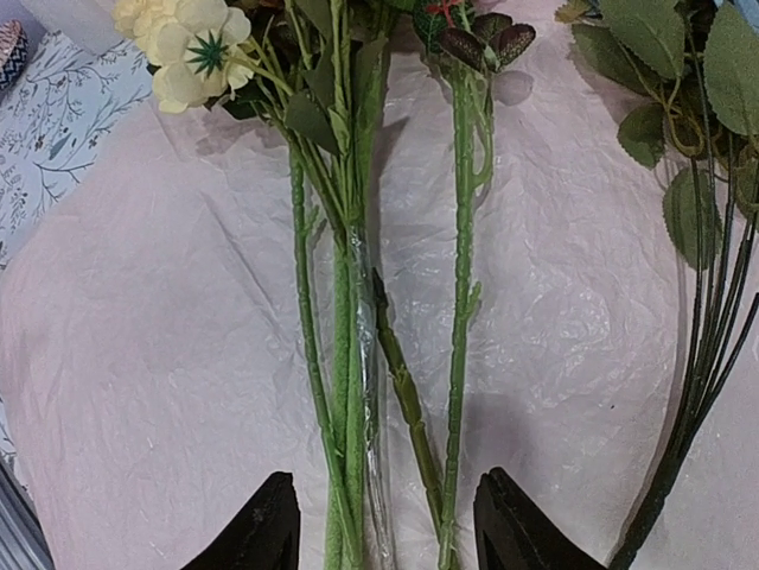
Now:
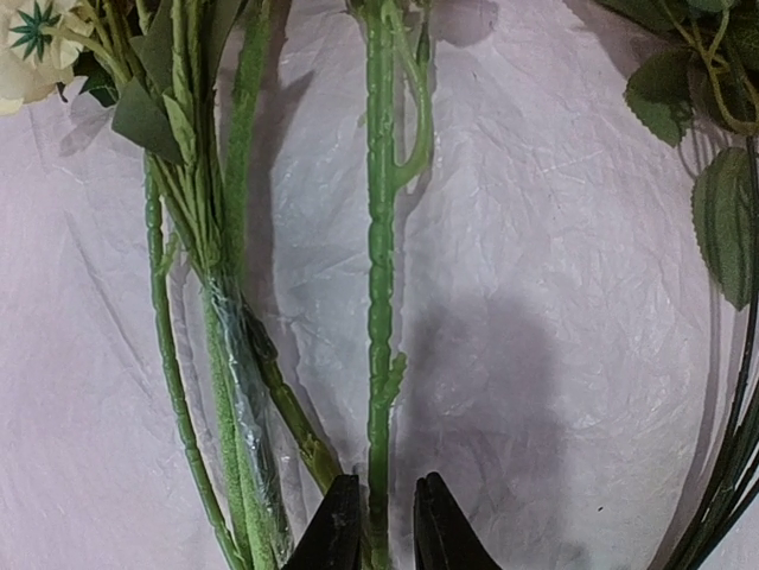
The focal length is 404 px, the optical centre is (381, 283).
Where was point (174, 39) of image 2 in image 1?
[336, 75]
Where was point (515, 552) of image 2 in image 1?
[553, 443]
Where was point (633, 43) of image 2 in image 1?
[624, 101]
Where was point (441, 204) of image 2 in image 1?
[500, 200]
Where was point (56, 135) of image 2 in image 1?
[190, 135]
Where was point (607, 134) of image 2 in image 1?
[604, 161]
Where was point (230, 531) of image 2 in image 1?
[333, 433]
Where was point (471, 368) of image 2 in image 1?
[520, 301]
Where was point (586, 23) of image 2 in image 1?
[593, 88]
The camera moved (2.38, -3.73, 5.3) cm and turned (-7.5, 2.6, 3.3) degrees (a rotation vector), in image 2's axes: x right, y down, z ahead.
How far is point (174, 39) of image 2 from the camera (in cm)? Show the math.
Match in image 1: (336, 75)
Lens distortion: too large to triangulate
Depth by eye ≈ 7.8 cm
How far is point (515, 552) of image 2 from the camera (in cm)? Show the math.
Match in image 1: (553, 443)
Lens distortion: too large to triangulate
Depth by eye ≈ 9.2 cm
